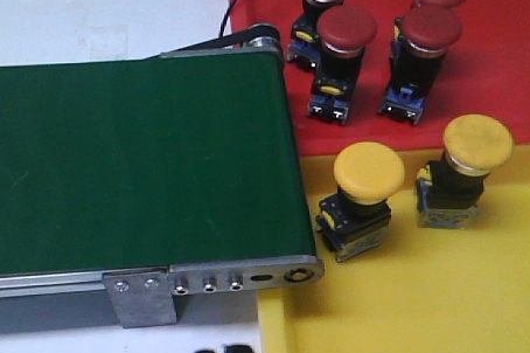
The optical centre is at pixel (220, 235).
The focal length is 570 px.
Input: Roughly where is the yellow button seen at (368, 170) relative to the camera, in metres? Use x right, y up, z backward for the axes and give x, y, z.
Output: (0.080, 0.035, -0.310)
